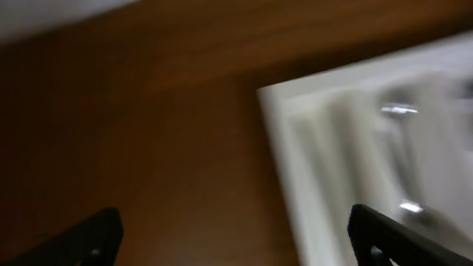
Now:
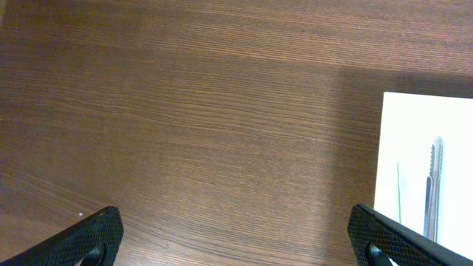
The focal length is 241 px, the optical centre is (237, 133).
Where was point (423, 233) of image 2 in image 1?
[355, 198]
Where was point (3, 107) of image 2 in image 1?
out of view
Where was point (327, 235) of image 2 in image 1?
[271, 231]
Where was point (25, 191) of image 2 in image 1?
out of view
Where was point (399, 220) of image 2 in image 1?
[331, 194]
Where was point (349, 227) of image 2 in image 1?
on the gripper
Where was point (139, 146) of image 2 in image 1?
[83, 206]
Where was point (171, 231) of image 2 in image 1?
out of view
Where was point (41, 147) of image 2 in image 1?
out of view
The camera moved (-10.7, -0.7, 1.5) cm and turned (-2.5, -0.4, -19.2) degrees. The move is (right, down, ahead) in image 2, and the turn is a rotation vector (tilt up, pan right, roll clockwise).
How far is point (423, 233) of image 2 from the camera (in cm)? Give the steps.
Match in image 1: (355, 198)
Lens distortion: small
With the camera's turn undone = (355, 198) rotated by (2.5, 0.4, 19.2) degrees = (329, 222)
Parallax in x = 329 − 423 = -94 px
Pixels from centre = 329 − 237 = 92 px
Depth = (focal length × move right − pixels from centre × move ahead) / parallax = (241 × (-10.7) − 92 × 1.5) / (-94) = (-2578.7 − 138) / (-94) = -2716.7 / (-94) = 28.9 cm
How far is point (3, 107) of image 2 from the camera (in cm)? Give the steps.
Match in image 1: out of view, so can't triangulate
Depth by eye ≈ 38.3 cm
